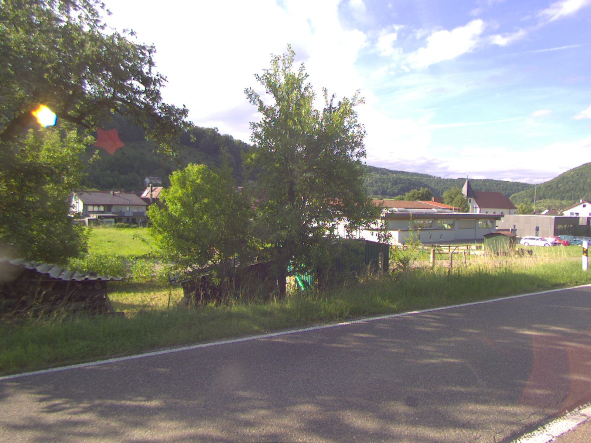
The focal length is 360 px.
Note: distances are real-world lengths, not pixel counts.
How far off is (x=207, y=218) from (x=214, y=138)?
1.70m

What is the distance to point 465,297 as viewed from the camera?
7.64m

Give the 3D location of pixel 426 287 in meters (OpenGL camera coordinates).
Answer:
(2.70, -1.31, -7.69)

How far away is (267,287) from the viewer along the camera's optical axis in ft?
31.9

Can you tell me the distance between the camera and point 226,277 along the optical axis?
7.85m

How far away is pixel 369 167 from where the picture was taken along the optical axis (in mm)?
8944

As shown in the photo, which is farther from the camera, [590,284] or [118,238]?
[118,238]

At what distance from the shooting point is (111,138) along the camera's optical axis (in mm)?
8714

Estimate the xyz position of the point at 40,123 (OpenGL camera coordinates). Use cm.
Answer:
(-755, 279, -1040)

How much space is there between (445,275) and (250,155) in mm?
5286

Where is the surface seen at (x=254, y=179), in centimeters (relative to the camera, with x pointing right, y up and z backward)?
(-89, 88, -786)

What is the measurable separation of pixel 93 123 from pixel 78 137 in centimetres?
183

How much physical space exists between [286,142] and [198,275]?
348cm

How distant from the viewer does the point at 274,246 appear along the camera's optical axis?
316 inches

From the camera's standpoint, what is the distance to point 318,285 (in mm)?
8568

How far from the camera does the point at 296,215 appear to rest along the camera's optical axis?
8095mm

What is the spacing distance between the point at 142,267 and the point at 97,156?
5686 millimetres

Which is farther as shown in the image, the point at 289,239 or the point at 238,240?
the point at 238,240

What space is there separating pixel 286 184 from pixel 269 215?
3.21 ft

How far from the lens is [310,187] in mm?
8359

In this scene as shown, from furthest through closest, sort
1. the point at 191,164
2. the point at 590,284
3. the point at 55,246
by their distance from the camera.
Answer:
the point at 191,164, the point at 590,284, the point at 55,246

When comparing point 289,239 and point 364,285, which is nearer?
point 289,239

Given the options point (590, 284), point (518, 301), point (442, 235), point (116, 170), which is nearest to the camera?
point (518, 301)
